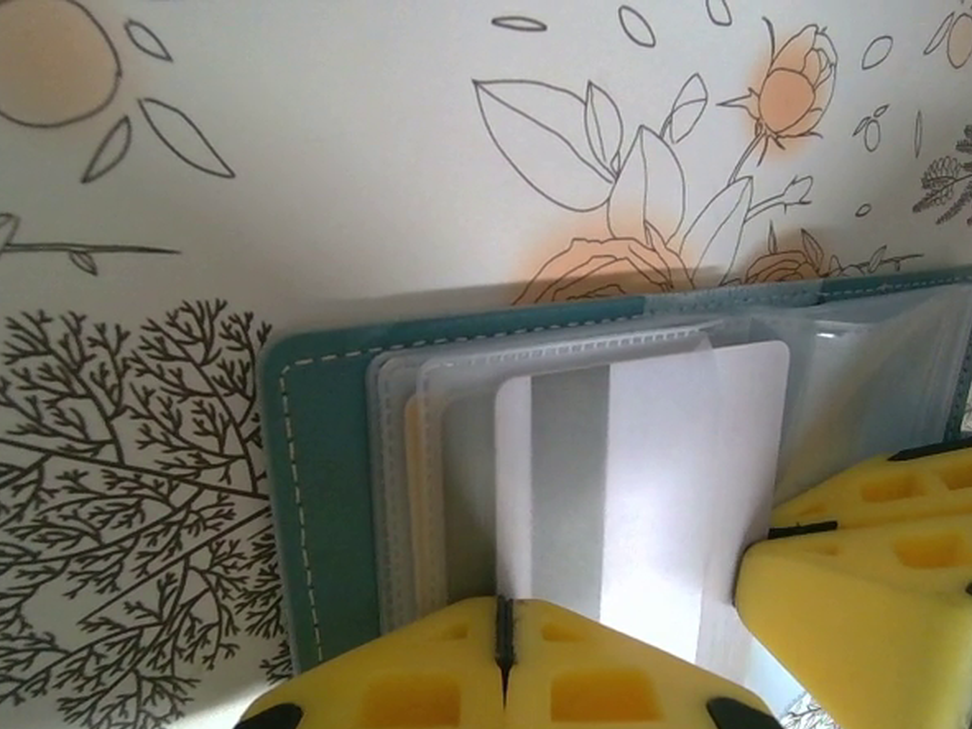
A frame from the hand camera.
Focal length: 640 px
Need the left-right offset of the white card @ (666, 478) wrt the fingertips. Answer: 26 millimetres right.
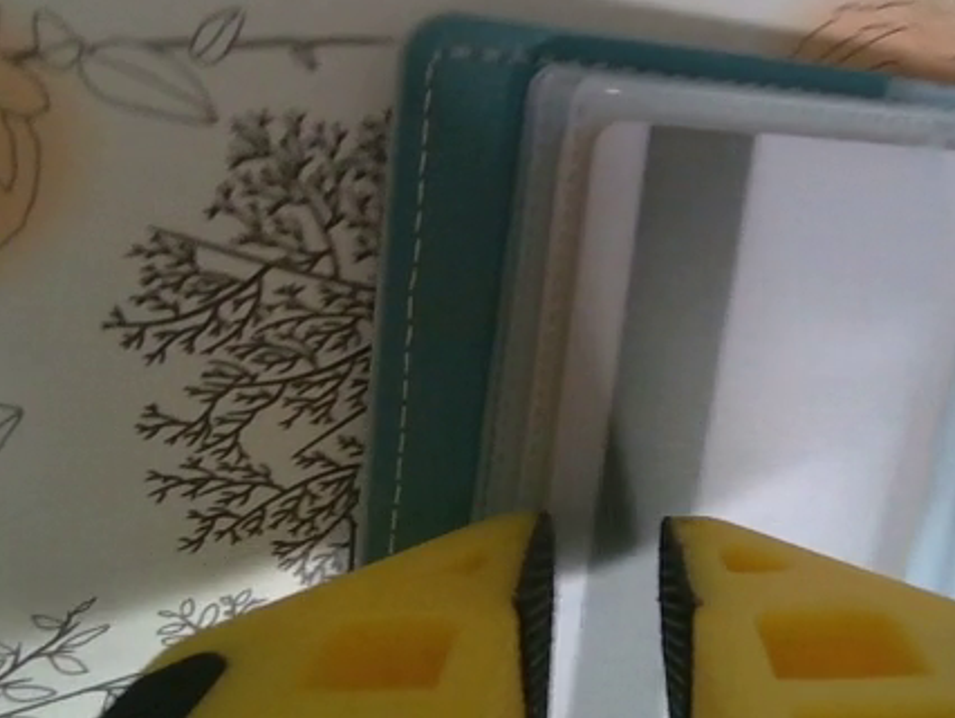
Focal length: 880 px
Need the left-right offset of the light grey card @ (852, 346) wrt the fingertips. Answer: 30 millimetres right.
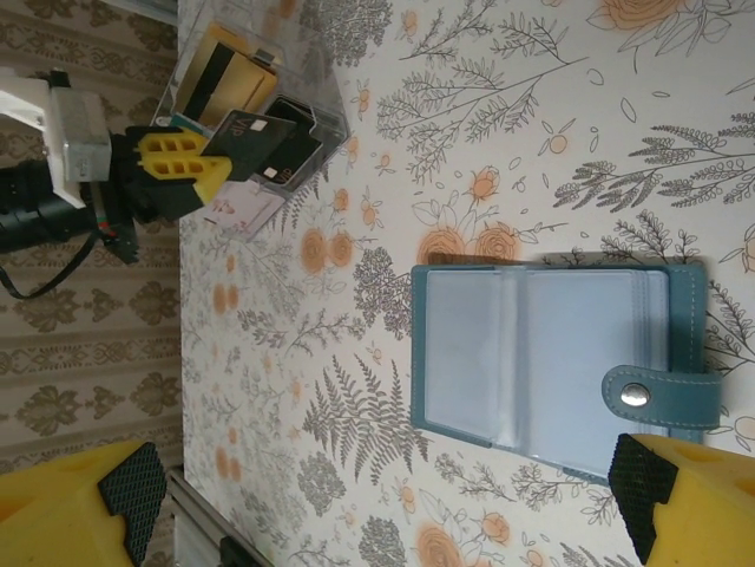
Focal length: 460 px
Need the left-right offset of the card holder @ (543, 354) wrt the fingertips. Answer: 82 millimetres right.
